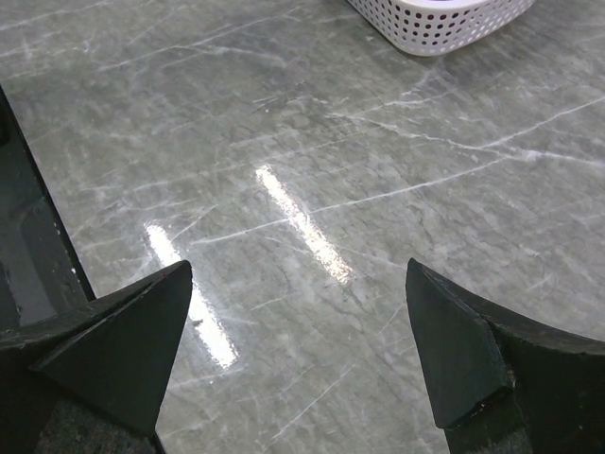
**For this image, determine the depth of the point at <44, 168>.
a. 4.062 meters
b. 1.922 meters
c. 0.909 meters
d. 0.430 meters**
d

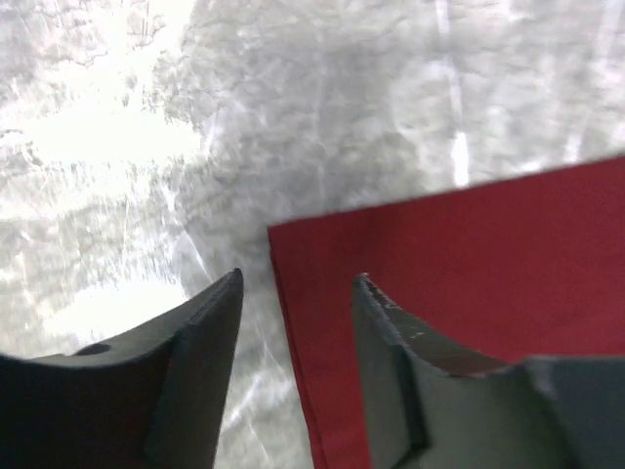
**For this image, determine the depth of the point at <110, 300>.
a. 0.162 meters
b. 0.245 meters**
a

